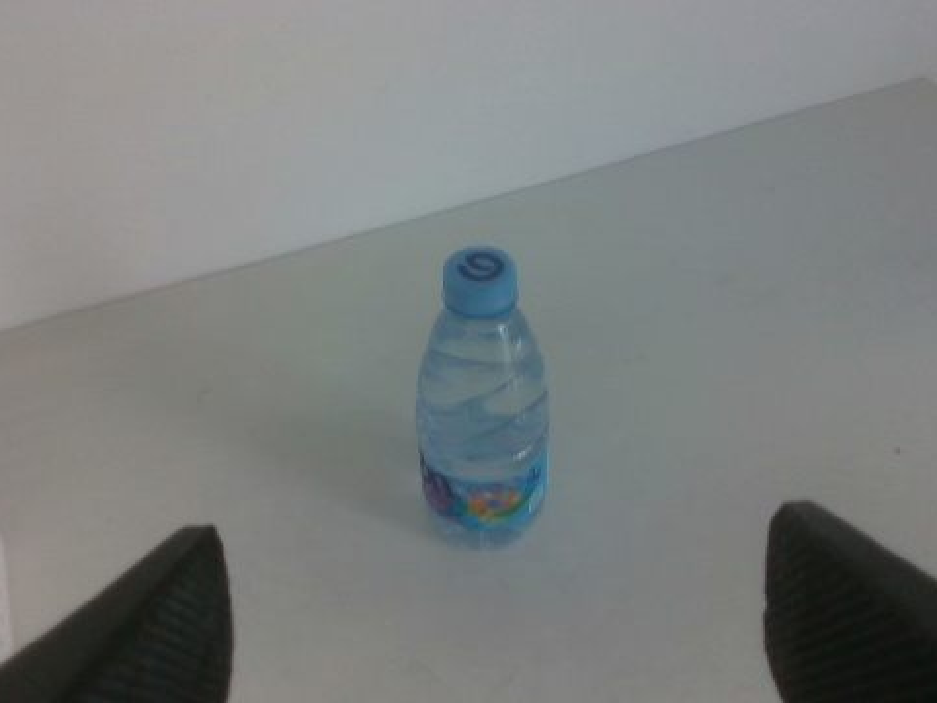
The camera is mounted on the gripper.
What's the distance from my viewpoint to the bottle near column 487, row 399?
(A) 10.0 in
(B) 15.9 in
B
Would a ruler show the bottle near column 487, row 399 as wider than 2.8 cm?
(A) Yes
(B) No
A
